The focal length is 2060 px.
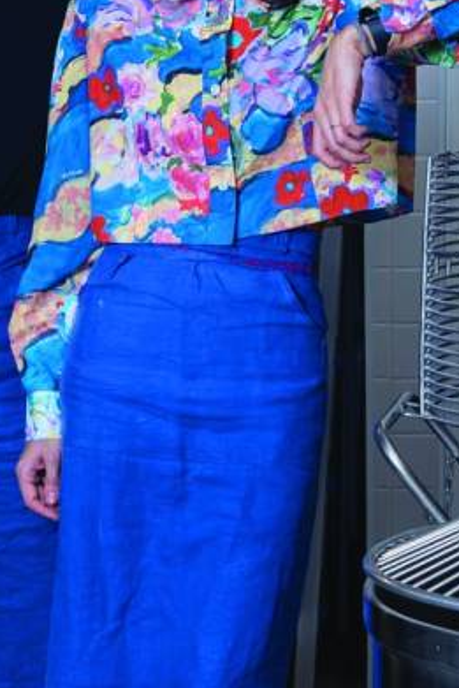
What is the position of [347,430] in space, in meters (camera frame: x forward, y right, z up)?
(4.01, 0.23, -0.17)

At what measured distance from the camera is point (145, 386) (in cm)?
224

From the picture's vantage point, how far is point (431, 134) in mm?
3775

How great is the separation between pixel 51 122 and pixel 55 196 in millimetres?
88

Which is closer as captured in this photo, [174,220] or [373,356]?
[174,220]

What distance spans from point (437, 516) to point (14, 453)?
2.24 feet

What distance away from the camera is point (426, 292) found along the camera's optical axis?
1961 millimetres

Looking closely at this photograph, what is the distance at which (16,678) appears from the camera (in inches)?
103

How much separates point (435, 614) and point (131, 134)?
0.77 m

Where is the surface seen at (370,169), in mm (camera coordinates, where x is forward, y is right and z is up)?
(2195, 149, 185)

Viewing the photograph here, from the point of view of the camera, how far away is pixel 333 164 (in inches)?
82.1

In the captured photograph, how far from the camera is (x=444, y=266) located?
1.97 meters

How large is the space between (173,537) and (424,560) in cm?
55

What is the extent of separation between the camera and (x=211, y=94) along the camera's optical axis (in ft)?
7.24

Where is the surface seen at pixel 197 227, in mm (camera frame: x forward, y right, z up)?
(2216, -34, 125)

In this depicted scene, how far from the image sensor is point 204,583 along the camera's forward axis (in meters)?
2.27

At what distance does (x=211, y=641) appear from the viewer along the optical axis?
2268 mm

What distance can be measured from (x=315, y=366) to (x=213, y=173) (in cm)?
25

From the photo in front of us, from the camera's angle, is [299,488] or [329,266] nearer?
[299,488]

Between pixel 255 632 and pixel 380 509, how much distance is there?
4.91 feet
